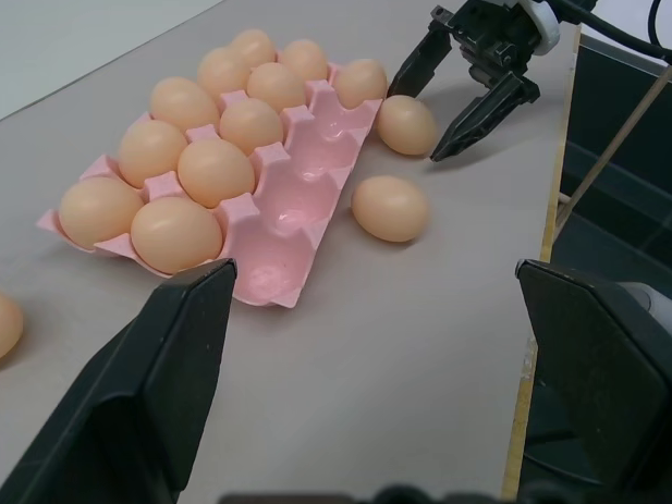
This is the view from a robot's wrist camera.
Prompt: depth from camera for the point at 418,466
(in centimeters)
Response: 18.2 centimetres

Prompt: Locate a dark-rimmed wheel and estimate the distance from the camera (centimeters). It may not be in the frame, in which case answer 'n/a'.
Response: n/a

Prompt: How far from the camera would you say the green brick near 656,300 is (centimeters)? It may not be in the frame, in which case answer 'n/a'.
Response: n/a

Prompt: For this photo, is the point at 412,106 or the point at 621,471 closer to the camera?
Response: the point at 621,471

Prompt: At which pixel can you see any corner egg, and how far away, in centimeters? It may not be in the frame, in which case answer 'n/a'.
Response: 407,124, 29.8 centimetres

